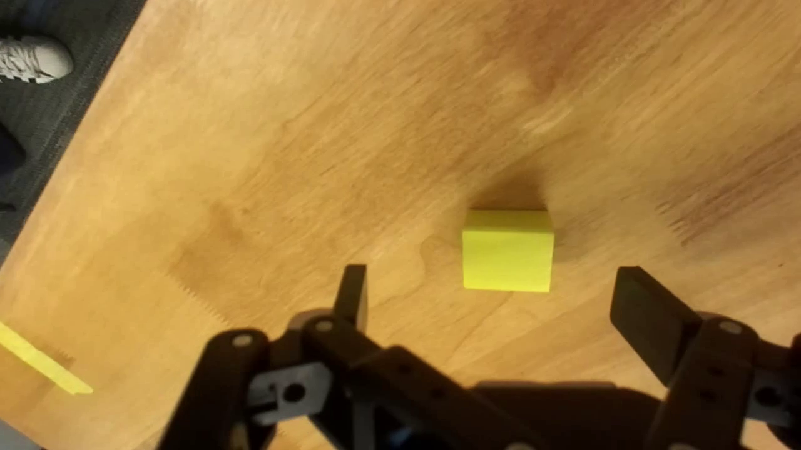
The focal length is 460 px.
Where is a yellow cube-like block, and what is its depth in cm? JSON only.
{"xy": [507, 236], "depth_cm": 17.4}
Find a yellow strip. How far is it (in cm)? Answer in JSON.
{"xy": [12, 341], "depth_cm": 33.1}
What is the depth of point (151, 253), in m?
0.26
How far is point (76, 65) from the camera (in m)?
1.09
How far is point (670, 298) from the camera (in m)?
0.13
